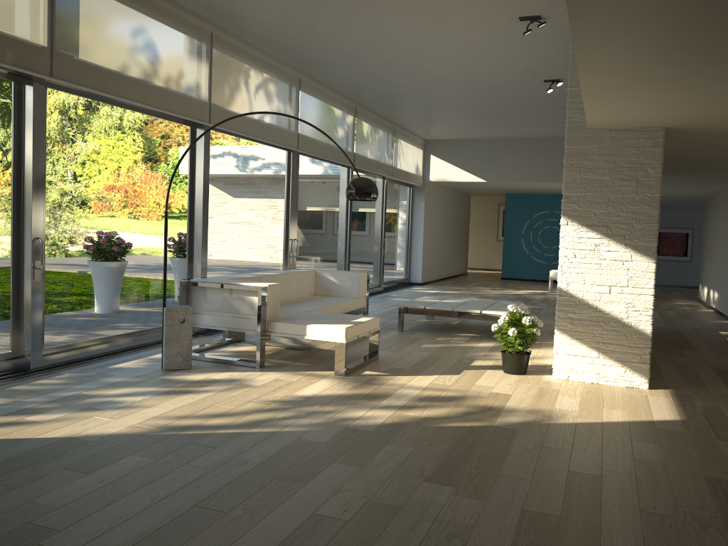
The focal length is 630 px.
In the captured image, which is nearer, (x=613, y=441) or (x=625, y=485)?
(x=625, y=485)

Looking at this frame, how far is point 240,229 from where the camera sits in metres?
6.89

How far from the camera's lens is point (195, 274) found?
6.20 metres

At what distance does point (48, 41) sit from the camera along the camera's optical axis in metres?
4.35

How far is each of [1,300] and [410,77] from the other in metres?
5.37

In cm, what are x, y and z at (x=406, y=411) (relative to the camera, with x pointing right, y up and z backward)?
(26, -91, -391)

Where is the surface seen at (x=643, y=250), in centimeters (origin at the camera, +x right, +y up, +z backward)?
(208, 11, -471)

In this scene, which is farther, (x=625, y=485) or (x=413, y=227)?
(x=413, y=227)

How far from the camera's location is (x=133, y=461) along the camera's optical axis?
293 cm

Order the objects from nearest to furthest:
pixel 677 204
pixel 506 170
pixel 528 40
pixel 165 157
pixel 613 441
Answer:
1. pixel 613 441
2. pixel 165 157
3. pixel 528 40
4. pixel 506 170
5. pixel 677 204

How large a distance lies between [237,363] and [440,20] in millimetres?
3539

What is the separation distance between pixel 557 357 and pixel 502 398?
883 mm

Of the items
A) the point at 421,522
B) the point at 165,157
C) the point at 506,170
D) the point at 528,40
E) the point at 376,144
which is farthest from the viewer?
the point at 506,170

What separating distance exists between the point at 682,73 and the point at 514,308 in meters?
2.37

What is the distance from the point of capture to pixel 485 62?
23.3ft

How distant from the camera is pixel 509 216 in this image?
52.5ft

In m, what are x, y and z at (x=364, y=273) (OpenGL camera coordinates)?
(0.00, -0.09, -6.98)

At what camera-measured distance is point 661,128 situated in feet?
15.2

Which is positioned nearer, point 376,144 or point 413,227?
point 376,144

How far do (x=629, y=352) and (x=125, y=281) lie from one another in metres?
4.13

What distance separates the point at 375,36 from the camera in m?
6.29

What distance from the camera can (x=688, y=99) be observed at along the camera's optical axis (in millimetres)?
3699

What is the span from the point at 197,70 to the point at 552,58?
374 cm
